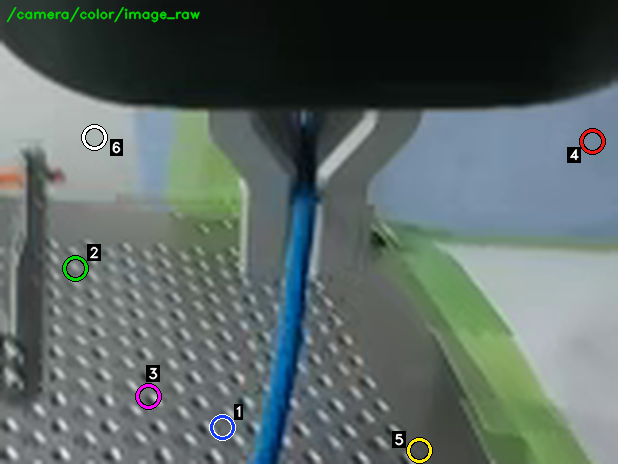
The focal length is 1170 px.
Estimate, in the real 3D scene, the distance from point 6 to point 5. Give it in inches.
28.5 inches
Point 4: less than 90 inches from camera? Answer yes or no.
Yes
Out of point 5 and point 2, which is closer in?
Point 5
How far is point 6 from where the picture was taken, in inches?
45.0 inches
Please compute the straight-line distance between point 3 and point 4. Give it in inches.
21.7 inches
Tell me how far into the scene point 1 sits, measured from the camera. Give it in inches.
19.0 inches
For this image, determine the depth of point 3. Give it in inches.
19.5 inches
